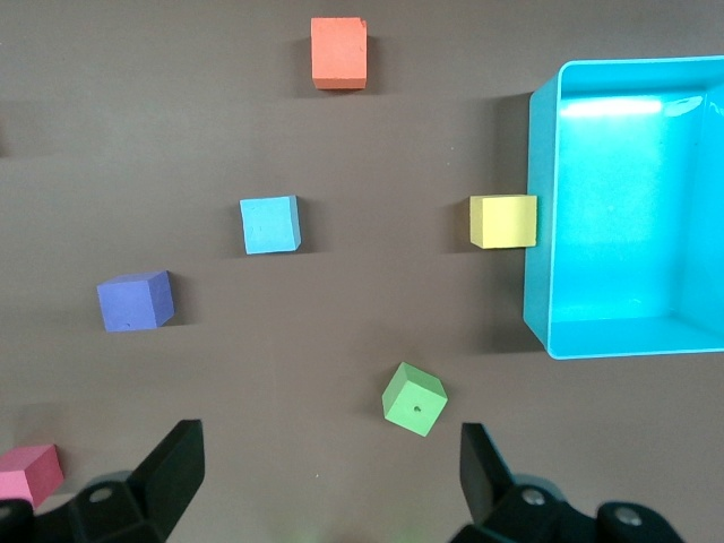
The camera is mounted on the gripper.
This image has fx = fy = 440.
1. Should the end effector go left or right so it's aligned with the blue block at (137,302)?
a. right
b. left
b.
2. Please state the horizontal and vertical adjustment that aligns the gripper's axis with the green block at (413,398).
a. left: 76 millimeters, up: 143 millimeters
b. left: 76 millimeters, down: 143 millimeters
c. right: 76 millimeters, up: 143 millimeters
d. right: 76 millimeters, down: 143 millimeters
d.
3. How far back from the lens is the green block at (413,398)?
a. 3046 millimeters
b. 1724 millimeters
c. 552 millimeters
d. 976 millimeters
c.
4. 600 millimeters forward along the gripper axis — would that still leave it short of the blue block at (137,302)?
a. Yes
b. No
b.
